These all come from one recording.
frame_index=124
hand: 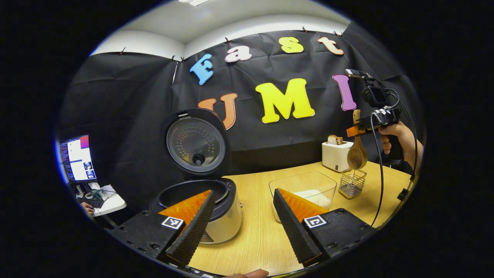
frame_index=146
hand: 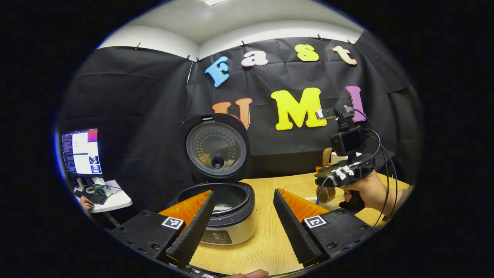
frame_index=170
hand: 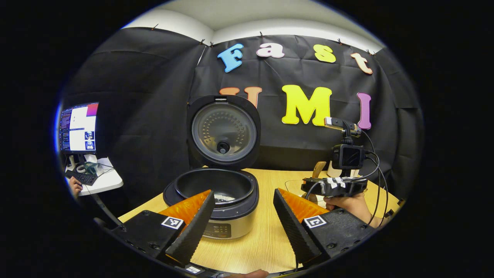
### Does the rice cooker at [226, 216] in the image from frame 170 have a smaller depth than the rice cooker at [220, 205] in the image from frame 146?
yes

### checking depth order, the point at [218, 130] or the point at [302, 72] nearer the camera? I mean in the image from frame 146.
the point at [218, 130]

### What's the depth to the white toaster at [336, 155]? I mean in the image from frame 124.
around 49.0 cm

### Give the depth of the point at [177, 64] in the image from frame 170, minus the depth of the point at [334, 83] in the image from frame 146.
12.2 cm

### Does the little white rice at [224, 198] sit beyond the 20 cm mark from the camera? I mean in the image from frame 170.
yes

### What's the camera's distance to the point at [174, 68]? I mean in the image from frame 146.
around 81.9 cm

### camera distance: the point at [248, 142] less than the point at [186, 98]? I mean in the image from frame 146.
yes

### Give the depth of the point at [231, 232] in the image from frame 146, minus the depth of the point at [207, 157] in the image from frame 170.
-19.4 cm

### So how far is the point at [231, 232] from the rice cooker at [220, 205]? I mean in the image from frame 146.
around 19.0 cm

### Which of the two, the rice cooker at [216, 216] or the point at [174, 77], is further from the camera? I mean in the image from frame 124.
the point at [174, 77]

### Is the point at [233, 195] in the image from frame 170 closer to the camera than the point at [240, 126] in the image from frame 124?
yes

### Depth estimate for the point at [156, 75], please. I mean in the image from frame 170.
around 60.4 cm

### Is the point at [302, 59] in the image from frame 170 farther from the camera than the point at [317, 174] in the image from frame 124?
yes

